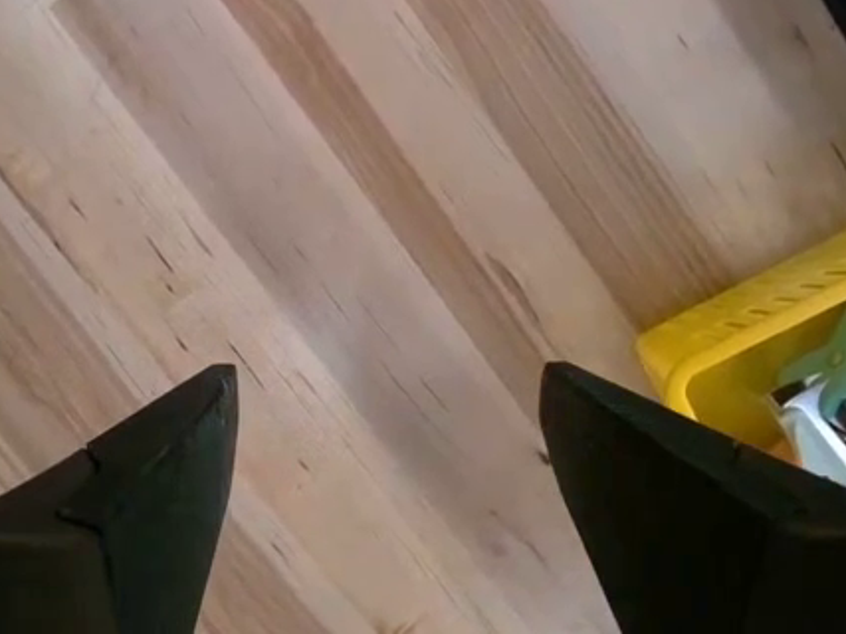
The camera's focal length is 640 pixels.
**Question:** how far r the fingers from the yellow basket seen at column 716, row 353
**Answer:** Around 90 millimetres to the yellow basket.

